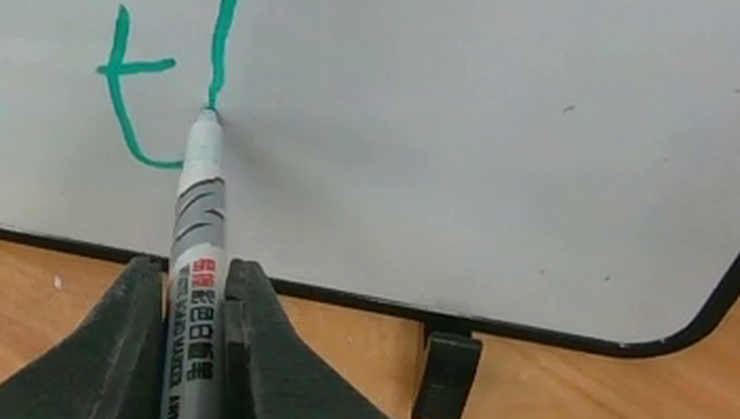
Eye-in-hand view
* **the spot at 553,83 depth from viewpoint:** 7.6 in
* **farther item, the spot at 203,20 vs the spot at 511,230:** The spot at 511,230
* **depth of the spot at 273,224:** 9.0 in
* **viewer distance to the spot at 494,297:** 9.5 in
* **the spot at 60,274 range from camera:** 10.4 in
